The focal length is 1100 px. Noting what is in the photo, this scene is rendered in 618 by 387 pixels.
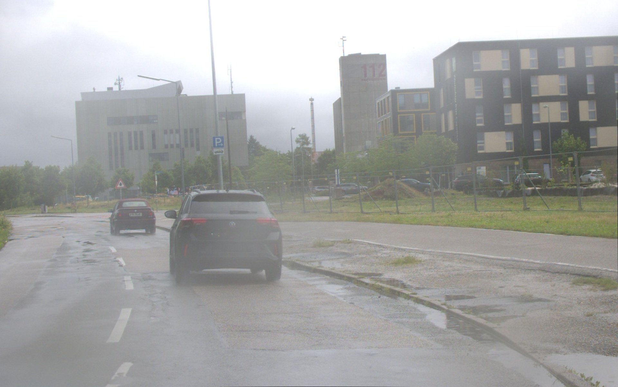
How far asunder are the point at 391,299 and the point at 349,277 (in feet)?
12.7

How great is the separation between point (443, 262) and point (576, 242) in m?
3.00

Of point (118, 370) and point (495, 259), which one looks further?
point (495, 259)

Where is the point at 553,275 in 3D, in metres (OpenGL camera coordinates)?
(3.77, -1.31, -16.90)

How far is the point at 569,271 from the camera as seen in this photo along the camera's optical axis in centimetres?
1671

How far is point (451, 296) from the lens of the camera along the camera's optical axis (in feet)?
50.0

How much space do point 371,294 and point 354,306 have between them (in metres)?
2.03

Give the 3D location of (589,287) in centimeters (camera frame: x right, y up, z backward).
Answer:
(382, -131, -1490)

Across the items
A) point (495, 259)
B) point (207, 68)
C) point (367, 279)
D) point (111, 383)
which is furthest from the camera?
point (207, 68)

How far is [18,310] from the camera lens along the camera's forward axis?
48.7ft

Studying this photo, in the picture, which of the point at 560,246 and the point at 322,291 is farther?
the point at 560,246

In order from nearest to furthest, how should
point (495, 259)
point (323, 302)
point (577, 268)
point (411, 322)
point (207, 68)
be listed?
point (411, 322) → point (323, 302) → point (577, 268) → point (495, 259) → point (207, 68)

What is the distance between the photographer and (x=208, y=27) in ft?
128

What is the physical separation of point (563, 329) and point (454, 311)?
262cm

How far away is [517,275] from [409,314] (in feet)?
15.3

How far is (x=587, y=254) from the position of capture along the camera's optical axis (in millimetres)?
19136

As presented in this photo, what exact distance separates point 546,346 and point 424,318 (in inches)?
116

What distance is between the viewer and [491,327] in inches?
459

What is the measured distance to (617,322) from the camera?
37.4ft

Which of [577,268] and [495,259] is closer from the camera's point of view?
[577,268]

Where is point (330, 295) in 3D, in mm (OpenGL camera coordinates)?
(343, -1535, -16114)

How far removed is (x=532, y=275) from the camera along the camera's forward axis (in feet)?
56.3

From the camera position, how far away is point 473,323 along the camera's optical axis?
40.2ft
